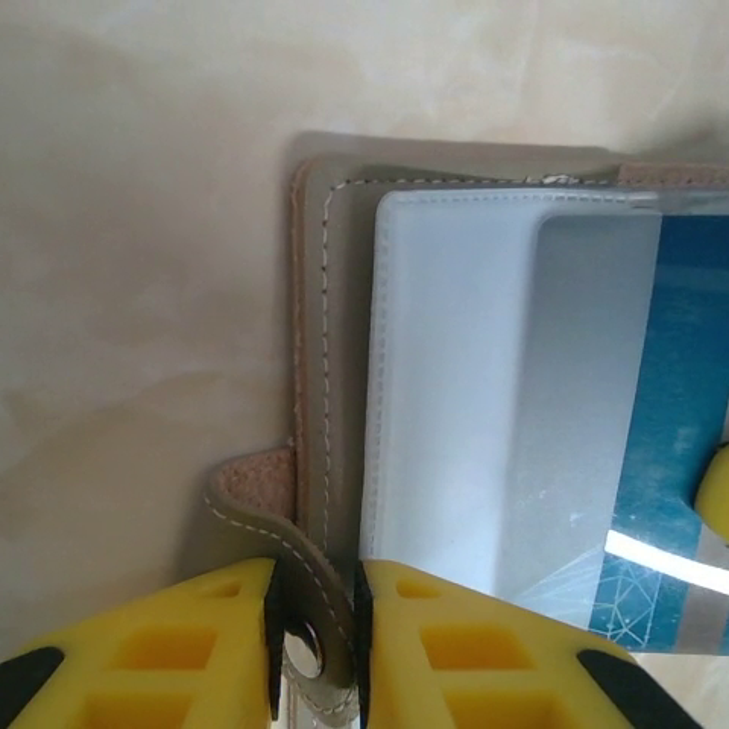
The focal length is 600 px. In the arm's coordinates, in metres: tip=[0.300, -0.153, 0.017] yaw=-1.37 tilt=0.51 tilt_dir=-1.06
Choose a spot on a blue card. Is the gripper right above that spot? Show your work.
Blue card: pixel (703, 380)
Going straight down, the gripper lands at: (320, 587)
Error right in the picture ≈ 0.068 m
Error up in the picture ≈ 0.028 m
Picture right, in the arm's axes = (cos(yaw), sin(yaw)) = (cos(-1.37), sin(-1.37)) = (0.199, -0.980)
Picture up, in the arm's axes = (-sin(yaw), cos(yaw)) = (0.980, 0.199)
Move = error right * picture right + error up * picture up = 0.068 * (0.199, -0.980) + 0.028 * (0.980, 0.199) = (0.041, -0.061) m
Target = tip + move = (0.300, -0.153) + (0.041, -0.061) = (0.341, -0.214) m
Distance to move = sqrt(0.041^2 + (-0.061)^2) = 0.073 m
Lined up (within 0.02 m)? 0.073 >= 0.02, so no
